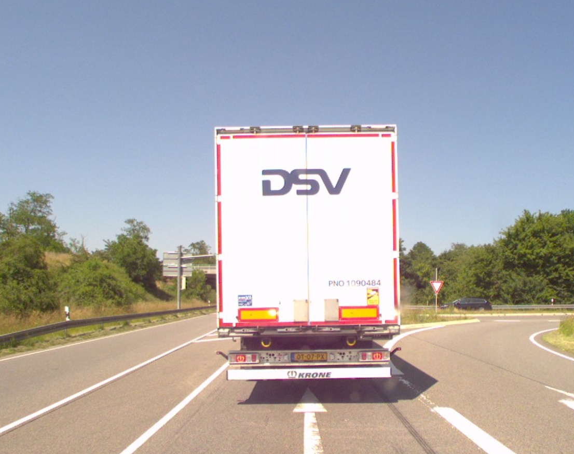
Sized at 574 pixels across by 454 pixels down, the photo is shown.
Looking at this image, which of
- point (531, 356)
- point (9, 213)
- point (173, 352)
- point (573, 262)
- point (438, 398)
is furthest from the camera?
point (9, 213)

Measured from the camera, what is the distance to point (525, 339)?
60.4 feet

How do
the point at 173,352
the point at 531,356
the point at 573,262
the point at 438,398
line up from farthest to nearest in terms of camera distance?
the point at 573,262 → the point at 173,352 → the point at 531,356 → the point at 438,398

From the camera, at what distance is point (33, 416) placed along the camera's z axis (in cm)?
656

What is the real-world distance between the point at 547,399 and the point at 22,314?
2576cm

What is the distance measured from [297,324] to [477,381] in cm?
391

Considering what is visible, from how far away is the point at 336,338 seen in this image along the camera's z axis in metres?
8.85

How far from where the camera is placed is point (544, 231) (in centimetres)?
5095

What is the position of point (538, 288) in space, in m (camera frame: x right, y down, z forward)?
(25.11, 6.09, 49.10)

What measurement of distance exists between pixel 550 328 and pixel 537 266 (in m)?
29.6

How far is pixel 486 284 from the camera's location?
54.0m

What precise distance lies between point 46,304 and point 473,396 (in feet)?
85.0

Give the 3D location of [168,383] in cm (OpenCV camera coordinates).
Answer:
(-215, 283, 891)

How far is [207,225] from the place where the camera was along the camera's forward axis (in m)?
7.26

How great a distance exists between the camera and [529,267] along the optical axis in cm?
5089

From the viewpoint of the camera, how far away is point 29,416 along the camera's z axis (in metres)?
6.50

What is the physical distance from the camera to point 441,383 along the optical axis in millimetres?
8486

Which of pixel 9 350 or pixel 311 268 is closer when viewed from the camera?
pixel 311 268

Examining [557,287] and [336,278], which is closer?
[336,278]

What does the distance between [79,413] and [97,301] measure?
28820 mm

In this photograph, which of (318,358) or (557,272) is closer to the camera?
(318,358)

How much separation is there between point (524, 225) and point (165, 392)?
169 feet

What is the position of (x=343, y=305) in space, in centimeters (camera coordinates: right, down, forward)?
(84, 117, 734)
